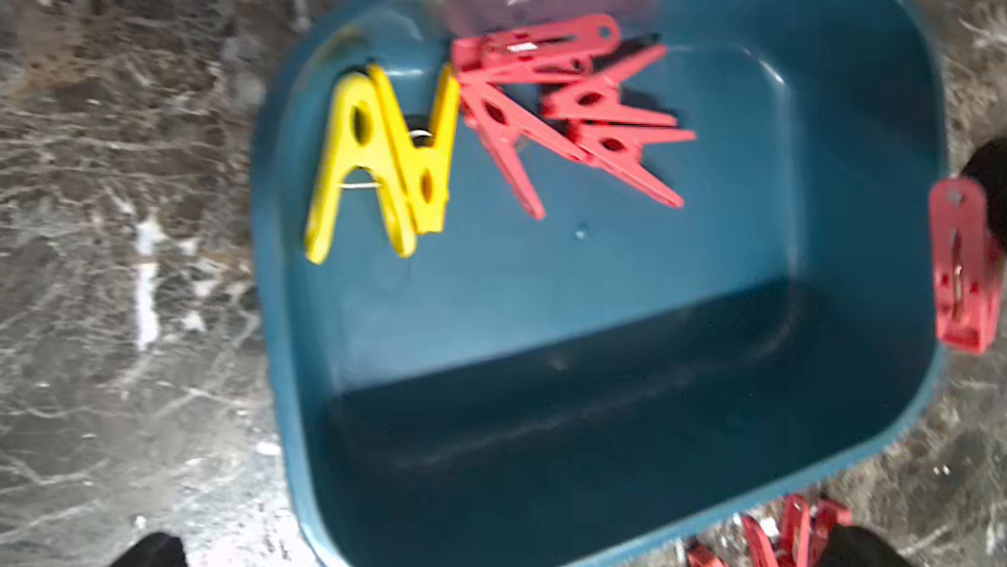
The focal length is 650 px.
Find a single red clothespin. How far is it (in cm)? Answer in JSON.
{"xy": [969, 269], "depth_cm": 19.1}
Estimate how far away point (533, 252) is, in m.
0.25
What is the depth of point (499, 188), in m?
0.24
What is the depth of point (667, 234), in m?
0.27
